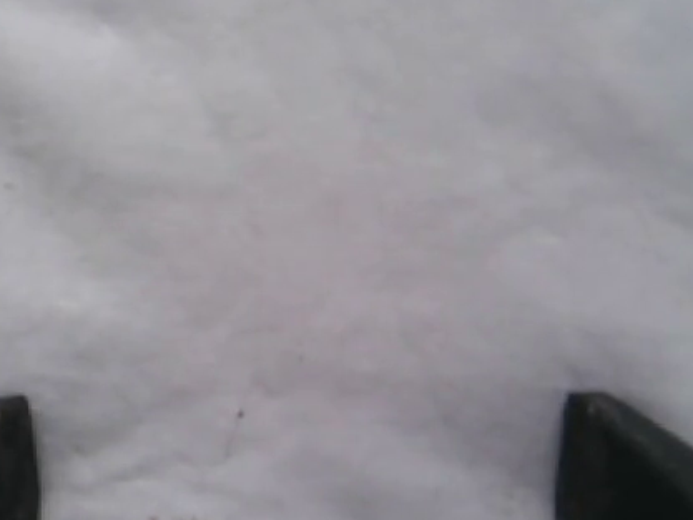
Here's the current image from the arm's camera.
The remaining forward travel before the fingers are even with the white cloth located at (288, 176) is 0.01 metres.
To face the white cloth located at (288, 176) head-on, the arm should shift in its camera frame up.
